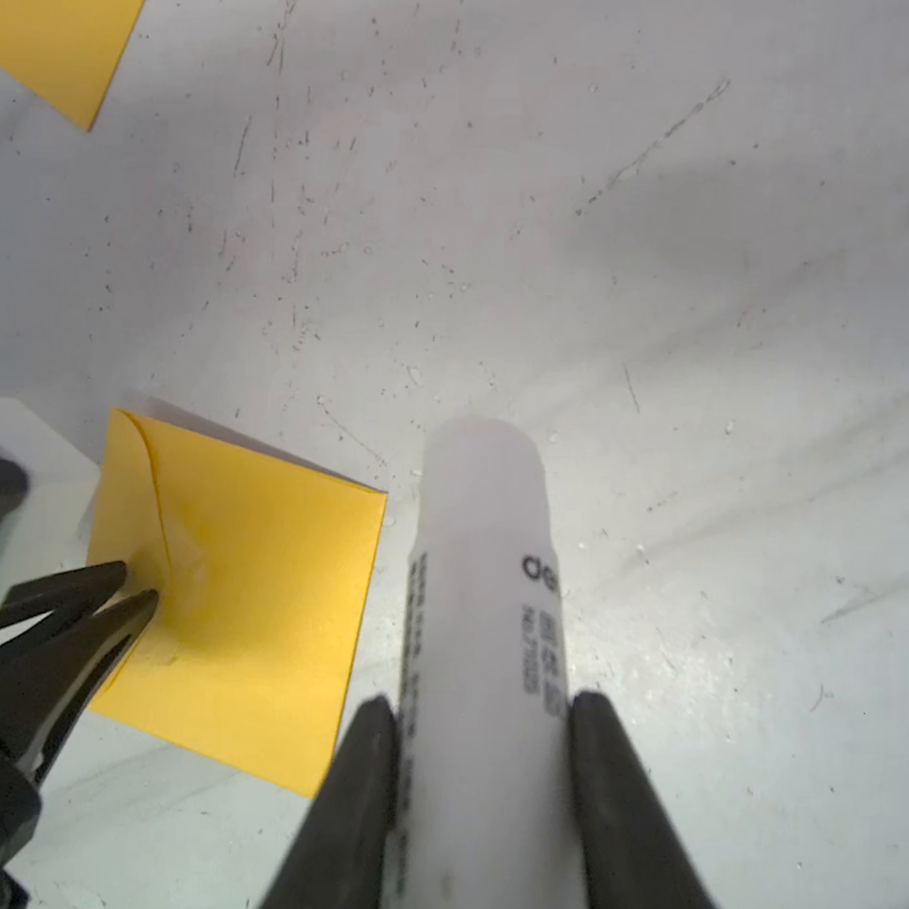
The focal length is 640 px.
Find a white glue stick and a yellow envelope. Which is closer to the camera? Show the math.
White glue stick: at (484, 850), depth ≈ 6.8 cm
Yellow envelope: at (250, 537), depth ≈ 23.6 cm
Depths: 6.8 < 23.6
Closer to the camera: white glue stick
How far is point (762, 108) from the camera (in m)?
0.18
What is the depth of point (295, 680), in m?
0.23
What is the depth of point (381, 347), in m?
0.22
